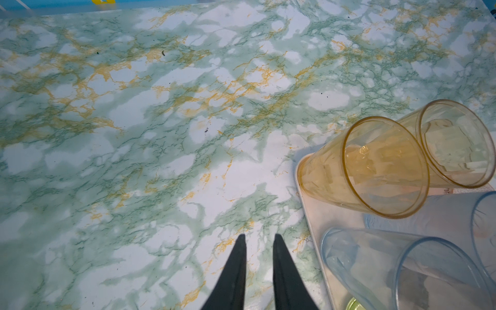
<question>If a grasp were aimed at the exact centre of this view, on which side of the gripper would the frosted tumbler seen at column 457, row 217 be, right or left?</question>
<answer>Right</answer>
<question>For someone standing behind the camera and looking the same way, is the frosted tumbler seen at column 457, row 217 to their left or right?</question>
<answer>Right</answer>
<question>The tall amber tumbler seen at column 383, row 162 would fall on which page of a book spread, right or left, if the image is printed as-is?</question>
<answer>Right</answer>
